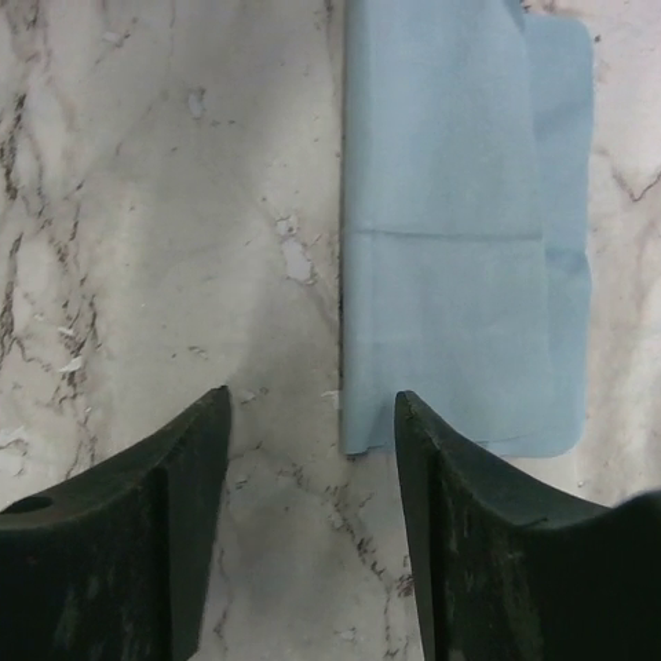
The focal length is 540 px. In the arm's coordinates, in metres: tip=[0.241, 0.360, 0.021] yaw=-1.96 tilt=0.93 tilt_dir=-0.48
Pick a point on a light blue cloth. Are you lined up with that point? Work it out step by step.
Light blue cloth: pixel (467, 110)
Spot straight below the gripper: (313, 403)
Offset right in the image ≈ 0.048 m
Offset up in the image ≈ 0.087 m
Image right, in the arm's axes = (cos(yaw), sin(yaw)) = (cos(-1.96), sin(-1.96)) = (-0.379, -0.925)
Image up, in the arm's axes = (-sin(yaw), cos(yaw)) = (0.925, -0.379)
Move = offset right × image right + offset up × image up = 0.048 × (-0.379, -0.925) + 0.087 × (0.925, -0.379) = (0.062, -0.077) m
New position = tip + move = (0.241, 0.360) + (0.062, -0.077) = (0.303, 0.283) m
Distance to move = √(0.062² + (-0.077)²) = 0.099 m
Lined up (within 0.02 m)? 0.099 ≥ 0.02, so no
